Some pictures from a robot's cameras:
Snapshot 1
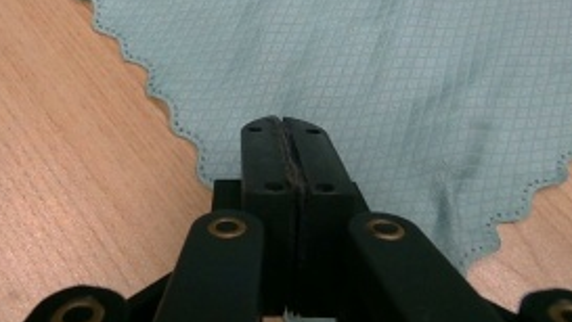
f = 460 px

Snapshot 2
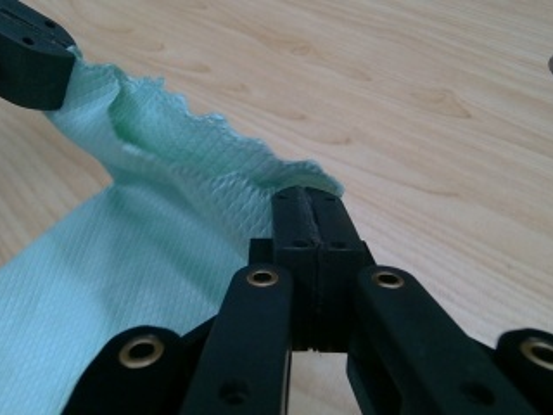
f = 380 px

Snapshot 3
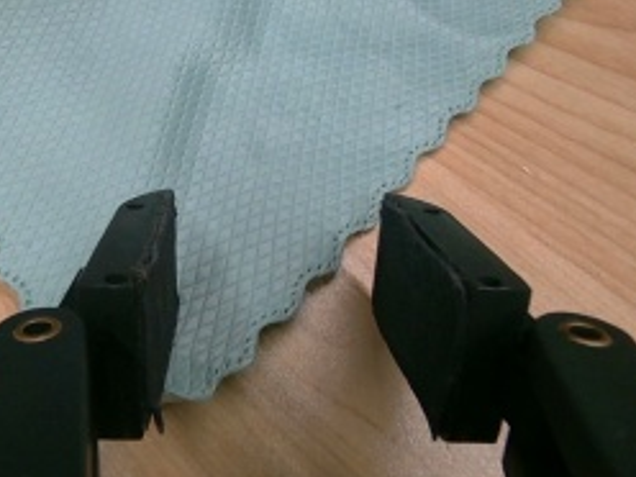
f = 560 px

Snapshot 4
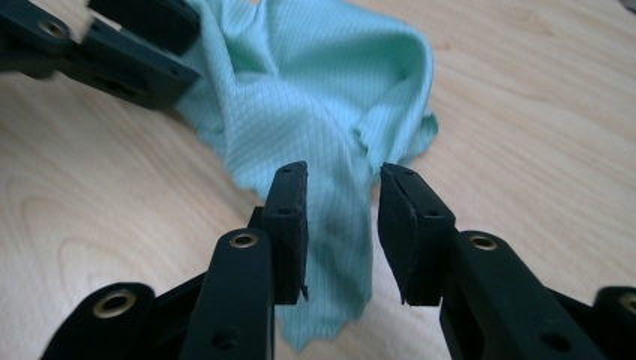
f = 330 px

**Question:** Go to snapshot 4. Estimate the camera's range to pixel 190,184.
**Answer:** ~15.3 cm.

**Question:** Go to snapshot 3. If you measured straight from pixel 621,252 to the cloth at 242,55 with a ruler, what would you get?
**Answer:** ~9.8 cm.

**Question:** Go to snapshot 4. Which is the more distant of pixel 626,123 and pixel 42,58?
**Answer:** Pixel 626,123.

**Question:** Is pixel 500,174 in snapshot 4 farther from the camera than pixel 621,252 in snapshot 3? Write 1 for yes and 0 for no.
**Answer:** 1

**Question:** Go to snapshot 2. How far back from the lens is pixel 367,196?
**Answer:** ~19.6 cm.

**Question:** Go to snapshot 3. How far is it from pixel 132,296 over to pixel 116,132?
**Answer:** ~7.0 cm.

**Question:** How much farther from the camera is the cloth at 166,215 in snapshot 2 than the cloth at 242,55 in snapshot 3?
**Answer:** 4.3 cm.

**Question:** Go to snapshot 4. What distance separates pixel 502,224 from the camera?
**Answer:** ~15.1 cm.

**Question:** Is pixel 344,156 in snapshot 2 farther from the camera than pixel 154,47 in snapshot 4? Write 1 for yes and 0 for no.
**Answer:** 1

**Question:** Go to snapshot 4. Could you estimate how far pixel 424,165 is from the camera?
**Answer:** ~16.4 cm.

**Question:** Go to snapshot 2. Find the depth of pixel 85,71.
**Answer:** ~12.2 cm.

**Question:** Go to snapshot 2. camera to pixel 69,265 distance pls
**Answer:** ~17.9 cm.

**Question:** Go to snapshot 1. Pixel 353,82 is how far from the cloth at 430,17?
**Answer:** ~3.4 cm.

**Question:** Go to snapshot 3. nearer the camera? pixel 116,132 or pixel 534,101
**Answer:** Pixel 116,132.

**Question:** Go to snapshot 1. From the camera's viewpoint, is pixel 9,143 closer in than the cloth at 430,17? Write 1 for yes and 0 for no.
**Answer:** 1

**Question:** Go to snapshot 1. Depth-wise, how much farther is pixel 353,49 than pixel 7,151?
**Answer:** ~2.1 cm.

